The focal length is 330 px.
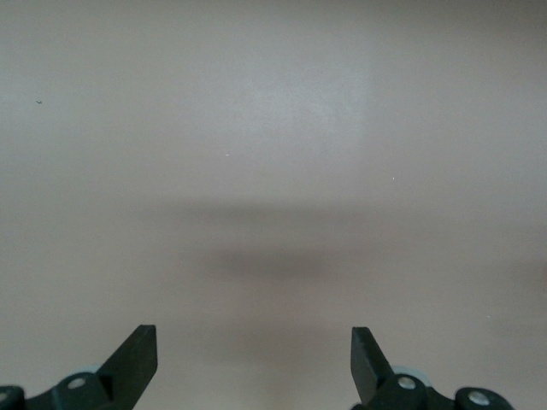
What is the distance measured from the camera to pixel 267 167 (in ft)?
1.768

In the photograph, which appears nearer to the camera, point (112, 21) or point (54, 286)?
point (112, 21)

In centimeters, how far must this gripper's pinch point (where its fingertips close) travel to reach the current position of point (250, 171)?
39.7

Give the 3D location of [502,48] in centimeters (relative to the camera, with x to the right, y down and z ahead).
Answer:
(34.4, -24.5, 50.0)

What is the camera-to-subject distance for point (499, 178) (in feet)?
1.764

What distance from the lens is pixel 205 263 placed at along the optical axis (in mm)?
571

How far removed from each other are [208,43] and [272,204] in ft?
0.881

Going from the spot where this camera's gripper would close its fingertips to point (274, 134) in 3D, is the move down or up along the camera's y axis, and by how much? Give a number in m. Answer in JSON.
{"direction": "up", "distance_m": 0.181}

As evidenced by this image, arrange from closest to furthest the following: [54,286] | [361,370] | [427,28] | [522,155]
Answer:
[361,370] < [427,28] < [522,155] < [54,286]

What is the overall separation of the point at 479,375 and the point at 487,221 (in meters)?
0.291

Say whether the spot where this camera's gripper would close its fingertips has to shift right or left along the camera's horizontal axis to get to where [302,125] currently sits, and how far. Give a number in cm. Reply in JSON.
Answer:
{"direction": "right", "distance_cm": 5.2}

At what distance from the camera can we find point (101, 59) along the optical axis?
511 millimetres

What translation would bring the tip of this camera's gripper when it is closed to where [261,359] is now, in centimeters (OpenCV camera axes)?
(-1.6, 21.3, 43.9)

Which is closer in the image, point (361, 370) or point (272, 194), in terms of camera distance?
point (361, 370)

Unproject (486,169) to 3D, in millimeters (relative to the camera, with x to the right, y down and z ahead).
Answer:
(343, -64, 535)

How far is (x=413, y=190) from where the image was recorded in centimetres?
54.3

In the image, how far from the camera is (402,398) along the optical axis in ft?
0.321

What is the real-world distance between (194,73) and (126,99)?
117mm

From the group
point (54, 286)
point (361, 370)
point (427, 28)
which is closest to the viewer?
point (361, 370)

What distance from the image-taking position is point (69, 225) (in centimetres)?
56.1

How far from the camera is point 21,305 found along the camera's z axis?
58.8 cm

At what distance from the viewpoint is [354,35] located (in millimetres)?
500

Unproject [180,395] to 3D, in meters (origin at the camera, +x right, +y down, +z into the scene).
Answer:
(-0.180, 0.353, 0.619)

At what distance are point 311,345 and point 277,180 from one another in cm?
30.5

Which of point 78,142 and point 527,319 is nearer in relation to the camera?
point 78,142

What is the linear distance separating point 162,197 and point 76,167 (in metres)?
0.150

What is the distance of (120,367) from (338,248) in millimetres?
474
